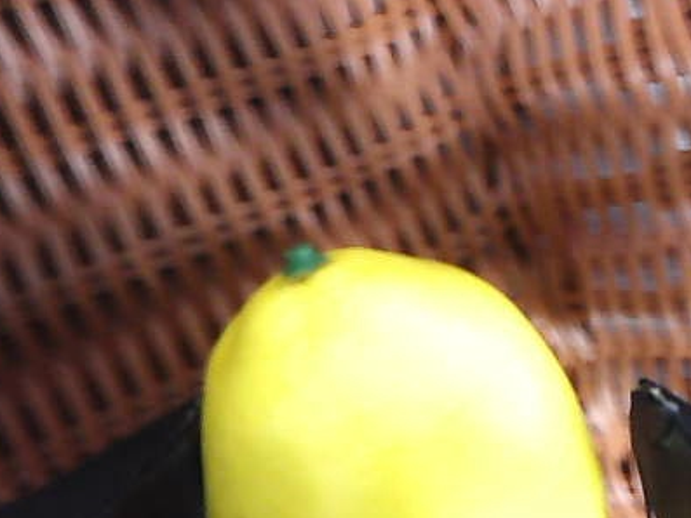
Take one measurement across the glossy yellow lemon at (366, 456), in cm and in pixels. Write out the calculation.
True size ≈ 5.4 cm
Endpoints: (204, 456), (594, 456)
Size in pixels = 594 − 204 = 390 px
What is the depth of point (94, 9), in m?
0.125
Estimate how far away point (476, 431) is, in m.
0.102
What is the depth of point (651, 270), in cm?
14.1
